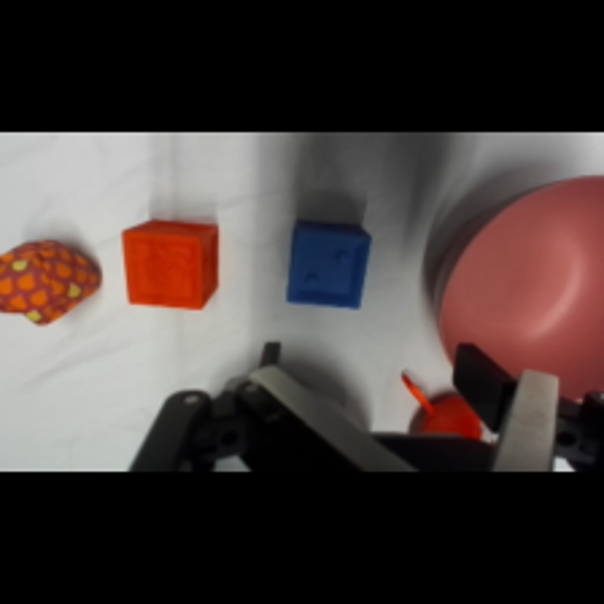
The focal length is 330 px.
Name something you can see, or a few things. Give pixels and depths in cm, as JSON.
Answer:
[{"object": "blue cube", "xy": [330, 262], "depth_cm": 23.9}, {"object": "pink bowl", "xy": [532, 276], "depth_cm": 28.7}, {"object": "orange-red cube", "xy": [171, 262], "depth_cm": 23.9}]

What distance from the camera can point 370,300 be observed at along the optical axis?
29.9cm

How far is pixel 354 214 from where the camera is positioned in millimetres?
274

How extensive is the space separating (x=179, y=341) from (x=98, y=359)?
0.281 feet

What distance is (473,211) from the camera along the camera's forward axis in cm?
27.2

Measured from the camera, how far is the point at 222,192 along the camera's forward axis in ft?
0.880

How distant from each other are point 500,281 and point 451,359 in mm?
93

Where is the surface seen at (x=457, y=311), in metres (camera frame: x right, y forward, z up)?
(0.137, 0.292, -0.005)

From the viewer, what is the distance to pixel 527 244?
0.906 ft

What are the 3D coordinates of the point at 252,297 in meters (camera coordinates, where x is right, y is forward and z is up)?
(-0.047, 0.299, 0.007)

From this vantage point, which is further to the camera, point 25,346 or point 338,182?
point 25,346

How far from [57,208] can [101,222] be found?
36mm

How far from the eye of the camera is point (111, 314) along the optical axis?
30.6 centimetres

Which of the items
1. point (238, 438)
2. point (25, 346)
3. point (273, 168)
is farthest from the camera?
point (25, 346)

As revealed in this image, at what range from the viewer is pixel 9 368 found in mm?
326

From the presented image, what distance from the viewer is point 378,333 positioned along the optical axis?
31.1 centimetres

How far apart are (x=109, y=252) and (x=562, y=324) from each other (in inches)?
16.19

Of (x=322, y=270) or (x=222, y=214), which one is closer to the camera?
(x=322, y=270)
